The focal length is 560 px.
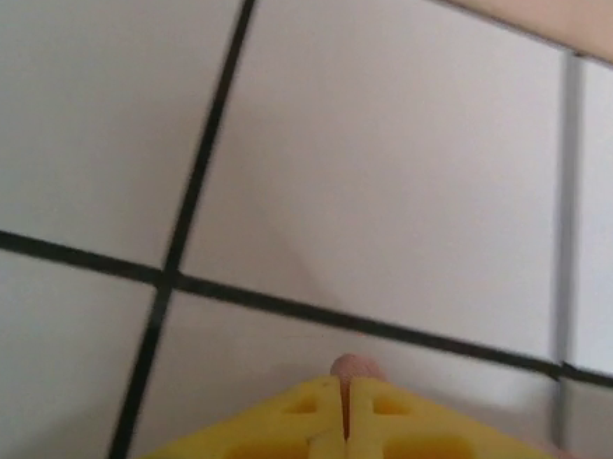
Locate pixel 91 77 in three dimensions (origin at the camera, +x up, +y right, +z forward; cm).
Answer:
(3.5, -5.0, 12.9)

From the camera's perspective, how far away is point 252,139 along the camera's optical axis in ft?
0.441

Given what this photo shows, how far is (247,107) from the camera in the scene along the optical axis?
13.6cm

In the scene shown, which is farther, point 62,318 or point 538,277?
point 538,277

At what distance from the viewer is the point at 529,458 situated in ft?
0.216

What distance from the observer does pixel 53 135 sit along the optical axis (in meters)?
0.124

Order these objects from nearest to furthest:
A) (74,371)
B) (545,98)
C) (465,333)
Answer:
(74,371)
(465,333)
(545,98)

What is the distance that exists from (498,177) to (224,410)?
0.302 ft

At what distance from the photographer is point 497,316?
13.8cm

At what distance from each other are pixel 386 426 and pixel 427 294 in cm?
6.4

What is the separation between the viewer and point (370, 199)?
13.8 cm

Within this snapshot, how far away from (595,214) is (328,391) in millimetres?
107

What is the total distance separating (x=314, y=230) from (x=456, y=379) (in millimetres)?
49

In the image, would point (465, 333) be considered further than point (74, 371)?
Yes

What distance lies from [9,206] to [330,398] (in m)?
0.080

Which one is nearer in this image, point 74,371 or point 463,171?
point 74,371

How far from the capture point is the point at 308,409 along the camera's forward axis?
0.271 feet

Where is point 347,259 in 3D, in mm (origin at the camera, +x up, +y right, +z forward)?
(-7, 10, 132)

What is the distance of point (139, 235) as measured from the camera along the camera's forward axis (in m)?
0.123

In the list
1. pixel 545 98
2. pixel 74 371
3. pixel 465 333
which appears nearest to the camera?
pixel 74 371

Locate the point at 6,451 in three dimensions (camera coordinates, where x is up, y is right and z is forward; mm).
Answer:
(-42, -56, 108)

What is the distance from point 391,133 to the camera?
0.471ft
